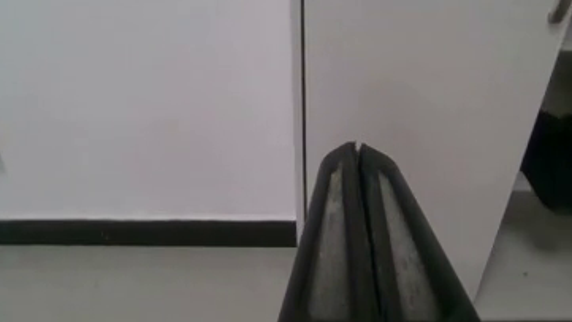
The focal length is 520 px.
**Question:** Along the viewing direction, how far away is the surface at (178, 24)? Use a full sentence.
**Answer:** From the viewpoint of this photo, the surface at (178, 24) is 28.9 inches away.

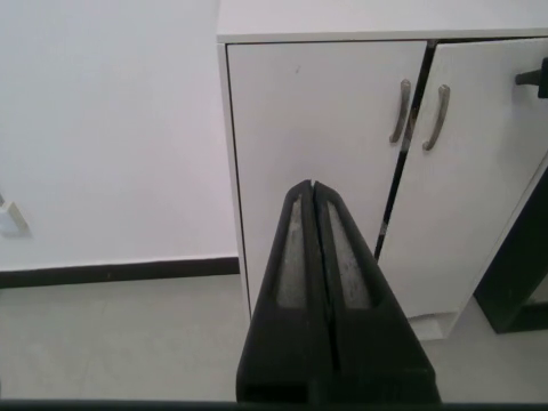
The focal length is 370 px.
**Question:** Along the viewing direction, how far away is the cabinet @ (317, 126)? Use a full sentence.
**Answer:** From the viewpoint of this photo, the cabinet @ (317, 126) is 18.6 inches away.

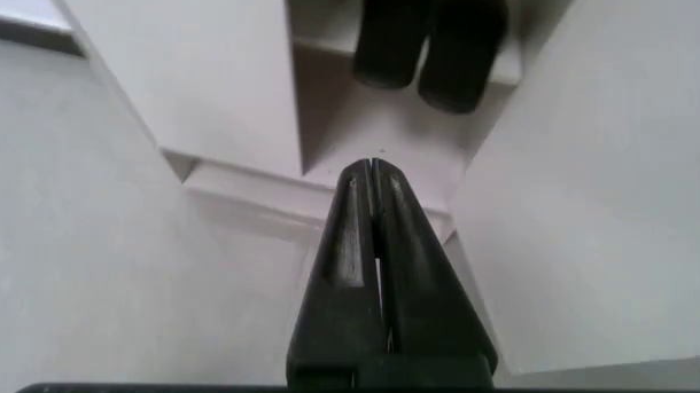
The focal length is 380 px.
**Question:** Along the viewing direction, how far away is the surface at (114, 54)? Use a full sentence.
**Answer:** From the viewpoint of this photo, the surface at (114, 54) is 20.2 inches away.

